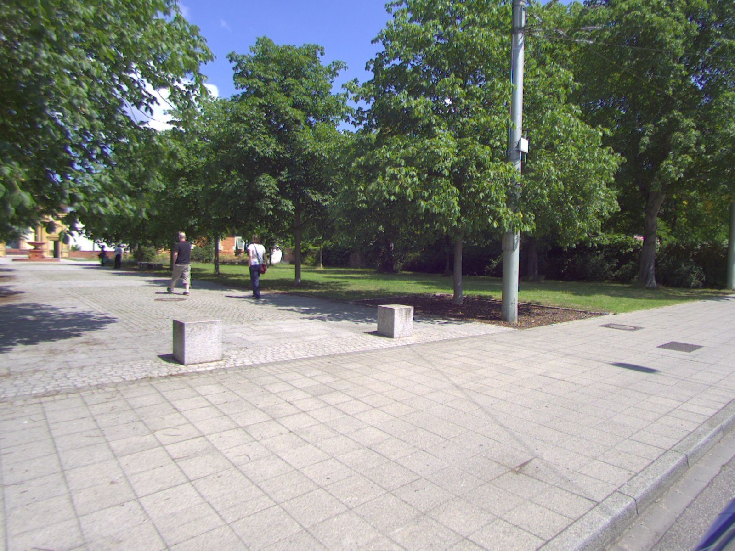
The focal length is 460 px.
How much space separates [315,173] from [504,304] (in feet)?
30.1

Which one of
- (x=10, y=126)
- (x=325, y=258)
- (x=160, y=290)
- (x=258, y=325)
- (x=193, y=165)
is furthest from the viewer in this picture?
(x=325, y=258)

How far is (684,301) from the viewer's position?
14.3 metres

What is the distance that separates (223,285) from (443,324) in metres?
11.9

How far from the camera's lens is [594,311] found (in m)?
12.9

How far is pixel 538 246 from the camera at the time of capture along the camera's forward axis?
24.3 metres

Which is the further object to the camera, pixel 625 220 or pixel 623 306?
pixel 625 220

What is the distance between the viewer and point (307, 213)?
18.0 meters

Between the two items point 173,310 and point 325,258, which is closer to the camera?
point 173,310

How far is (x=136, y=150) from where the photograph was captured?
645 cm

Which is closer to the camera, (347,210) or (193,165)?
(347,210)

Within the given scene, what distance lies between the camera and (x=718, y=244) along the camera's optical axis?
868 inches

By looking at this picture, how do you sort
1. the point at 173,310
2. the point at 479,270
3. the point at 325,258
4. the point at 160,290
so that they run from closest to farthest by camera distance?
the point at 173,310 → the point at 160,290 → the point at 479,270 → the point at 325,258

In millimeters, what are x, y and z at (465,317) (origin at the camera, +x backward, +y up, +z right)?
(-10494, -935, 2275)

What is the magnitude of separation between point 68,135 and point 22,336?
3170 millimetres

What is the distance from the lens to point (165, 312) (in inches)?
391

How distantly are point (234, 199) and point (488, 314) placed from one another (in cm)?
946

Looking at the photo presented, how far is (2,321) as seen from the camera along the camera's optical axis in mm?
8495

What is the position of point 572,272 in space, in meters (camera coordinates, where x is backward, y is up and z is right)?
(-28.82, 0.16, 13.19)

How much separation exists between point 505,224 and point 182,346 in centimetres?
612

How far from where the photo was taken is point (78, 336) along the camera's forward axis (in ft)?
23.5

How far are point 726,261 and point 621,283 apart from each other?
16.9 ft

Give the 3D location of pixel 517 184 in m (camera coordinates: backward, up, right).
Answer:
(-10.09, 1.95, 3.36)
